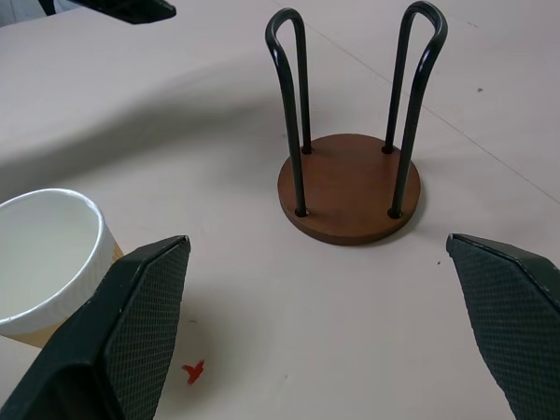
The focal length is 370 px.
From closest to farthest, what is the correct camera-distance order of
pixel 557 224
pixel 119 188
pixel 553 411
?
pixel 553 411
pixel 557 224
pixel 119 188

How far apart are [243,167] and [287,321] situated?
0.438ft

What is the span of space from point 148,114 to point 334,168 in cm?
19.5

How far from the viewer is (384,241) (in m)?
0.243

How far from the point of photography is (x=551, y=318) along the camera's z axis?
2.51 inches

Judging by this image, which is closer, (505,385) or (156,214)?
(505,385)

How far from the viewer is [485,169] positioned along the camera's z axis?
0.892 feet

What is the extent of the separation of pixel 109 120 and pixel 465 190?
322mm

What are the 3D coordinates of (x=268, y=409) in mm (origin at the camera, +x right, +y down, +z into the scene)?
(-6, 100, 184)

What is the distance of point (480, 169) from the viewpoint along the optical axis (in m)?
0.273

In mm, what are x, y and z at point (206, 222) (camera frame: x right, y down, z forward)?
(-53, 9, 265)

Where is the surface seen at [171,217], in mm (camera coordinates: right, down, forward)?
(-80, 6, 272)

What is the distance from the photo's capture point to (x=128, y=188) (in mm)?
297

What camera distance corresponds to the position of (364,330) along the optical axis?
0.204m

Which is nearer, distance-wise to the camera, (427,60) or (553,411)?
(553,411)

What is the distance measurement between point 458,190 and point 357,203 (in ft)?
0.246

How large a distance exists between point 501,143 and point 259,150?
193mm

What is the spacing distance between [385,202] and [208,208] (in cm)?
12.8

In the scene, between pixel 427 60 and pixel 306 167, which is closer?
pixel 427 60

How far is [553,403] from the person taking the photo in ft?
0.210

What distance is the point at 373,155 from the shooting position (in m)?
0.286

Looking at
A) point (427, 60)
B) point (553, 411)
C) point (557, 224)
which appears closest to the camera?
point (553, 411)

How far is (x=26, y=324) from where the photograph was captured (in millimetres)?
144
